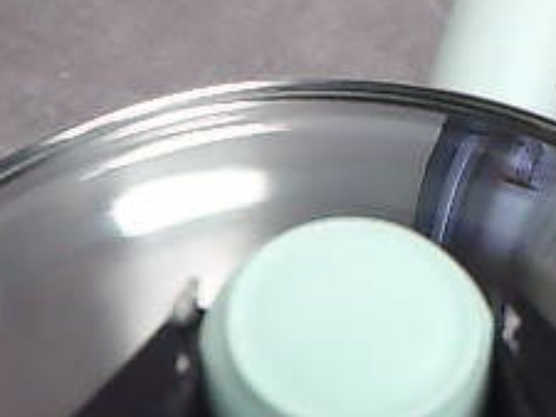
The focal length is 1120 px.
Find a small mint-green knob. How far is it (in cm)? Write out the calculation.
Position in the image: (344, 341)
Endpoints: (206, 367), (488, 367)
Size in pixels = 488 - 206 = 282 px
Physical size ~ 2.6 cm
Depth = focal length * physical size / size in pixels = 1120 * 2.6 / 282 = 10.3 cm
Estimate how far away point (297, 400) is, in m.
0.098
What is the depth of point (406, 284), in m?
0.108
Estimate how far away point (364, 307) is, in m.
0.106
